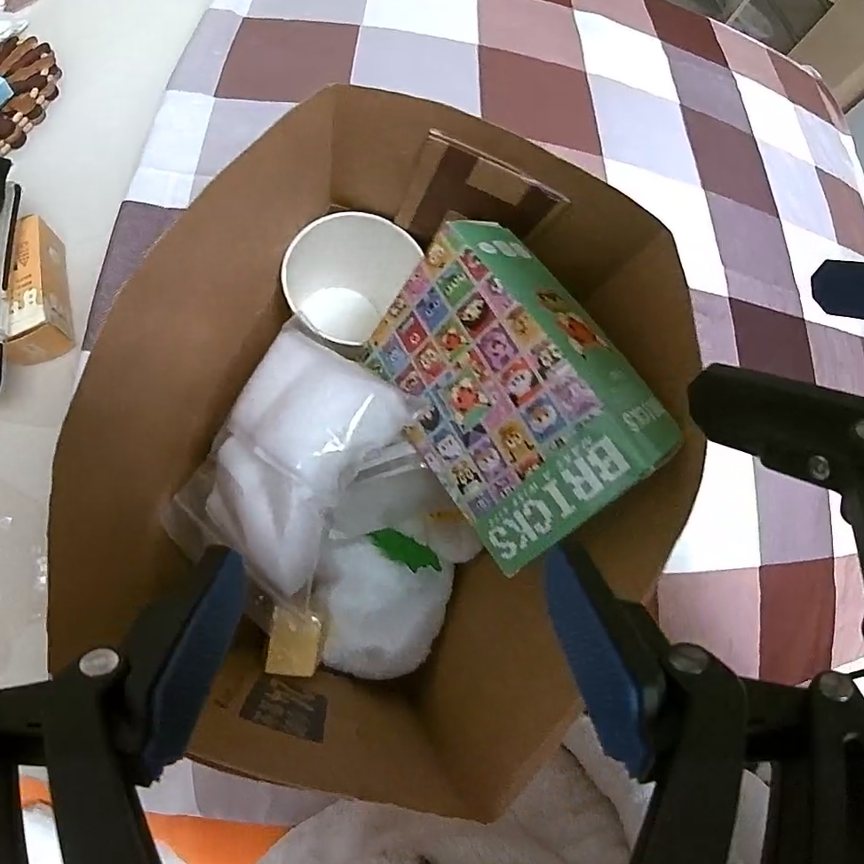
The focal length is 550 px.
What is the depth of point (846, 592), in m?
0.348
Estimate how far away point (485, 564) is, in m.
0.264
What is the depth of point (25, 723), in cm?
6.1
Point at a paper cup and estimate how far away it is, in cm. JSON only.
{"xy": [344, 269], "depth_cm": 26.9}
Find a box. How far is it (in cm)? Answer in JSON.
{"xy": [535, 425], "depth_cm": 18.0}
